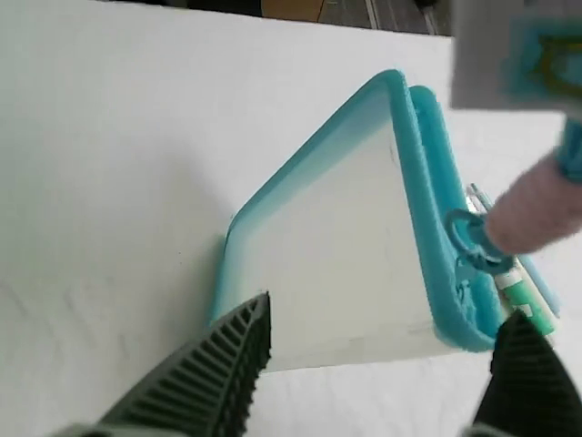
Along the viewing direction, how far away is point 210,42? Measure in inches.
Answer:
16.3 inches.
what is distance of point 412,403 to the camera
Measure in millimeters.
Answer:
309 millimeters.
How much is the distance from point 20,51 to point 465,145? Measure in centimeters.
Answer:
43.1 centimeters.
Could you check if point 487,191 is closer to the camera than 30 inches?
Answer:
Yes.
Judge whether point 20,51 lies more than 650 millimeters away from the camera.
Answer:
No.
